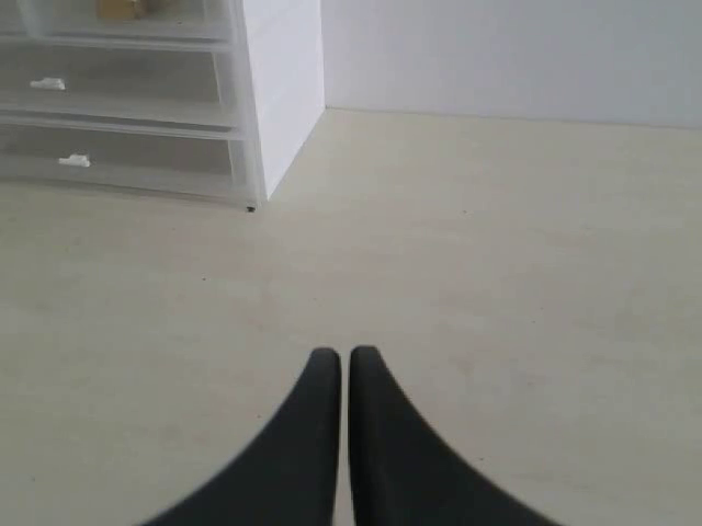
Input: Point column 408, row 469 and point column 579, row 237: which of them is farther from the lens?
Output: point column 579, row 237
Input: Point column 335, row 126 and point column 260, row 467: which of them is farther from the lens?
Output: point column 335, row 126
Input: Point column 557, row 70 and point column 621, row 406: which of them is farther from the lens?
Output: point column 557, row 70
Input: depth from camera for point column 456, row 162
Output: 56.5 cm
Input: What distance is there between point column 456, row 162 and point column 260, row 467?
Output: 52.0 cm
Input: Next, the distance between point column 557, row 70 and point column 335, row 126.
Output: 25.8 cm
